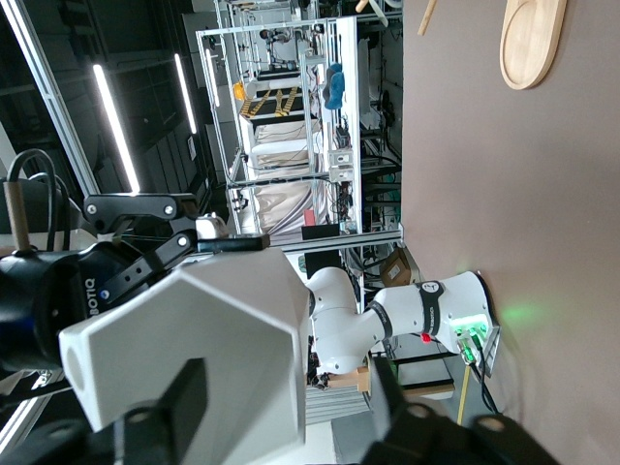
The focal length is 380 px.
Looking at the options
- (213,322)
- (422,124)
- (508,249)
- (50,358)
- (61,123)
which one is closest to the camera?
(213,322)

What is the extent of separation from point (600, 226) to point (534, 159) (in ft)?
0.570

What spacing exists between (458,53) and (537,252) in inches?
19.69

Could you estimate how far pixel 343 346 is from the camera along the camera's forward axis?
33.88 inches

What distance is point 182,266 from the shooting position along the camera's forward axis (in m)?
0.190

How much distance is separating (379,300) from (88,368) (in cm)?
78.2

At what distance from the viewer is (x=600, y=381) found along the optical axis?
53.9 centimetres

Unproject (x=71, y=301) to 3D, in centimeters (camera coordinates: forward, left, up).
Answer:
(26.2, 17.0, -4.8)

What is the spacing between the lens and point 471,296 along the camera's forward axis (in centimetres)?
85.9

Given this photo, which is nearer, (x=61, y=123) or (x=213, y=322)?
(x=213, y=322)

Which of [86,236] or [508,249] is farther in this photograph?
[508,249]

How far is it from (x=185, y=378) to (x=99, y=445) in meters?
0.034

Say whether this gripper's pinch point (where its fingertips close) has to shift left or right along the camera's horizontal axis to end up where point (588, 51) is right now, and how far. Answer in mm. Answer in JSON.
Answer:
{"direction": "right", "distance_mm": 377}

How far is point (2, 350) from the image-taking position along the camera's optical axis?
248mm

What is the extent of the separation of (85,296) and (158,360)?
12.7 cm

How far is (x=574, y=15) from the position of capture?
0.509m

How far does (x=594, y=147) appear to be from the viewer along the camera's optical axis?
0.500 meters

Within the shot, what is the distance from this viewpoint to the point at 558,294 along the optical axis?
611 mm

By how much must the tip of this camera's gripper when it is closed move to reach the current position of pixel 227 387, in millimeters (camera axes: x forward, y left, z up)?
(20, 31, -16)

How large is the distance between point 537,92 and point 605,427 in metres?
0.519

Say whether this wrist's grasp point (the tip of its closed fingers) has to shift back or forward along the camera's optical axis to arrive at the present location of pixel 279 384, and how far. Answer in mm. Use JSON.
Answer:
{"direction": "forward", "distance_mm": 23}

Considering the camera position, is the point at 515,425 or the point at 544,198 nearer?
the point at 515,425

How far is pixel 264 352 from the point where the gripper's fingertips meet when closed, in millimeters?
26

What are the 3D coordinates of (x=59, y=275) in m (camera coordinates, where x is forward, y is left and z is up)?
(0.259, 0.176, -0.029)

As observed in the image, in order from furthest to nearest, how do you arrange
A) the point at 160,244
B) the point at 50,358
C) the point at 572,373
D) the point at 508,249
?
the point at 508,249 → the point at 572,373 → the point at 160,244 → the point at 50,358

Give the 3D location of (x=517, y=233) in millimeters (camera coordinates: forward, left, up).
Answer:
(710, -391, 0)

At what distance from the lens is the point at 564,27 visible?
20.92 inches
